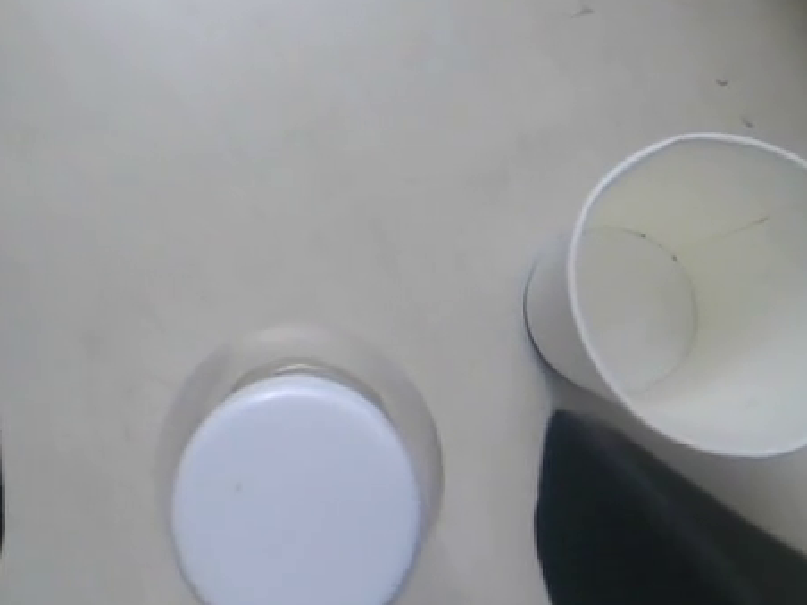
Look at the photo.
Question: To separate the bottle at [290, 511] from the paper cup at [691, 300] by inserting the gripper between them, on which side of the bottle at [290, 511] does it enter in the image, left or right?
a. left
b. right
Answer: b. right

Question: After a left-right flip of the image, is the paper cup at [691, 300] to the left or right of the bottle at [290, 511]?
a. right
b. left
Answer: b. left

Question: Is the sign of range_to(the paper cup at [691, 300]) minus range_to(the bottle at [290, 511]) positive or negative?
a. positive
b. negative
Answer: a. positive

